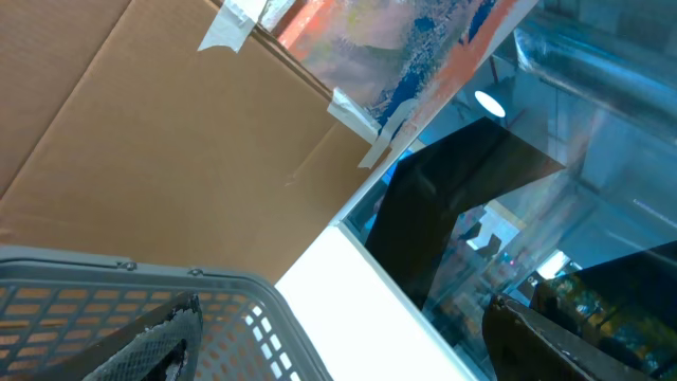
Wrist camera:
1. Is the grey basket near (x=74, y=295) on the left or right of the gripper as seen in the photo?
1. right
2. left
2
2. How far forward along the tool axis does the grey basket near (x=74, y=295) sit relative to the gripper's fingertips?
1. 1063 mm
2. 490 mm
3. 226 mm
3
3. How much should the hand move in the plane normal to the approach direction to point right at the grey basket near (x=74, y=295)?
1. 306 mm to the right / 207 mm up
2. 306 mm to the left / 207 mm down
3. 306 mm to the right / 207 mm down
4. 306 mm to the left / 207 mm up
2
